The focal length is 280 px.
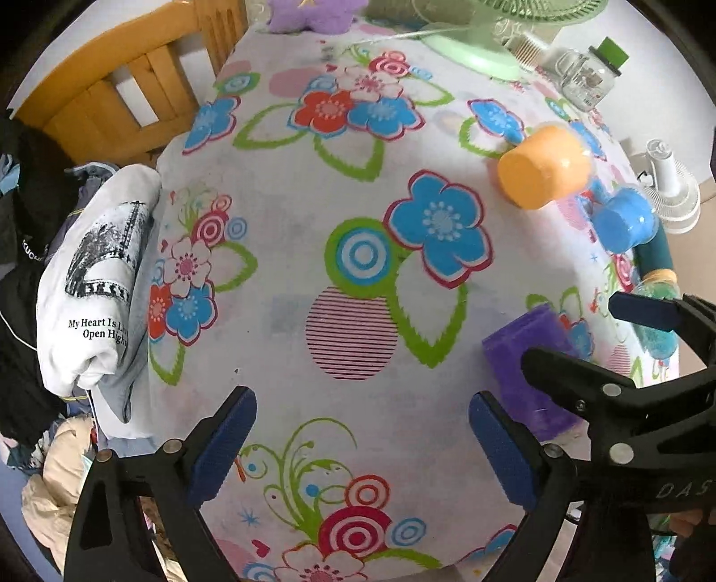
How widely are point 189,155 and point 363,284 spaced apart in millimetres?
197

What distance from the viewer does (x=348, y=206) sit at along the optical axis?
0.611 ft

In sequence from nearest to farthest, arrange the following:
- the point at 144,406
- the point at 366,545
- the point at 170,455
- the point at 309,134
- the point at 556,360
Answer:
the point at 170,455
the point at 556,360
the point at 366,545
the point at 309,134
the point at 144,406

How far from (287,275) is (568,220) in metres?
0.28

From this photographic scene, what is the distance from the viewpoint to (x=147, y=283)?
0.29 m

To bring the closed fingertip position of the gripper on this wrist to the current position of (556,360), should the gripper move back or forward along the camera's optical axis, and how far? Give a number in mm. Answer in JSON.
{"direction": "back", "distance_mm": 43}

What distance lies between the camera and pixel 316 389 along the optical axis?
0.538 ft

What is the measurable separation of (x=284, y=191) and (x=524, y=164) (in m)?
0.19

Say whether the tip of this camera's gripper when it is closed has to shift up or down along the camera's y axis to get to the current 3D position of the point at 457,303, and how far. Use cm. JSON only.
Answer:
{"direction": "up", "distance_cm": 4.1}

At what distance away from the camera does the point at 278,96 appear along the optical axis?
0.656 ft

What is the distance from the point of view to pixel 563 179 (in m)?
0.16

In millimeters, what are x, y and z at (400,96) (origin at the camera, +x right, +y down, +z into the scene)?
(41, -222, 215)

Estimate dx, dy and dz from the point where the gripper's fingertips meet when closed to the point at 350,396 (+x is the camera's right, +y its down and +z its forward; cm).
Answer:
(-0.6, 1.7, 3.5)

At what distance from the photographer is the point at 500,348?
149 millimetres

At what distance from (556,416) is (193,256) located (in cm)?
26.0

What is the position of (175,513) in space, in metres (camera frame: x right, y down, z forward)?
(-0.044, 0.048, 0.041)

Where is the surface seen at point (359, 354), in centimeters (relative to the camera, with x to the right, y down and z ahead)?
(-0.1, 2.6, 17.0)

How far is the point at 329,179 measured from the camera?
0.19 meters

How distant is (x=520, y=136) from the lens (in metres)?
0.23

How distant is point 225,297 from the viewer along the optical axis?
0.17 metres

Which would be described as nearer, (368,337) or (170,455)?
(170,455)

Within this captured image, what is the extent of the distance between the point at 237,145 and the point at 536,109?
0.39m

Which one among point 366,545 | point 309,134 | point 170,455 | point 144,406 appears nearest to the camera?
point 170,455

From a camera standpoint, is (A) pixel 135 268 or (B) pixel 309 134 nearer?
(B) pixel 309 134

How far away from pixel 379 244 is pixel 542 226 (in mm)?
161

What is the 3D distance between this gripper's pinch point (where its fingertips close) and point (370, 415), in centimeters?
4.6

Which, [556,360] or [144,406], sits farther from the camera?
[144,406]
